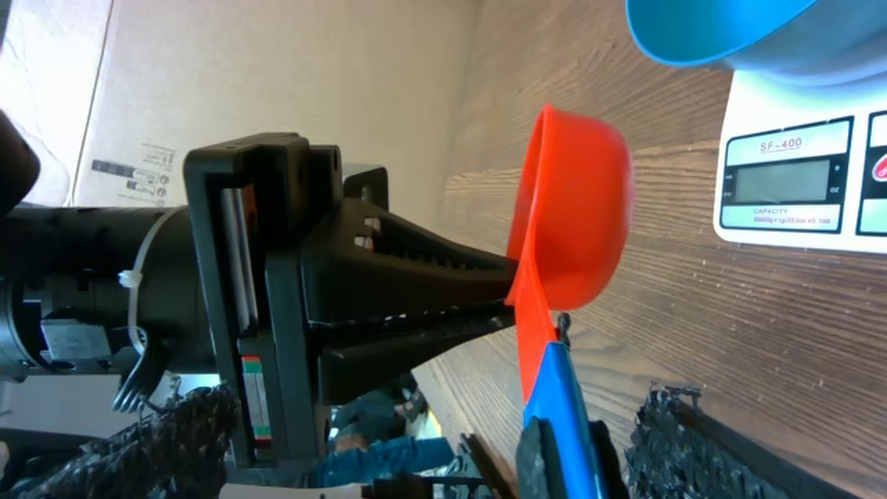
> Select the object closer to the gripper's fingertips: the white scale at (801, 157) or the blue bowl at (774, 35).
the blue bowl
> Compared with the white scale at (801, 157), is the orange-red scoop at (574, 191) further right or left in the photo?
left
> Answer down or up: on screen, which way is the blue bowl at (774, 35) from the orange-red scoop at (574, 191)?
up
> The white scale at (801, 157) is staying where it is; to get the orange-red scoop at (574, 191) there, must it go farther from the camera or closer to it?
farther
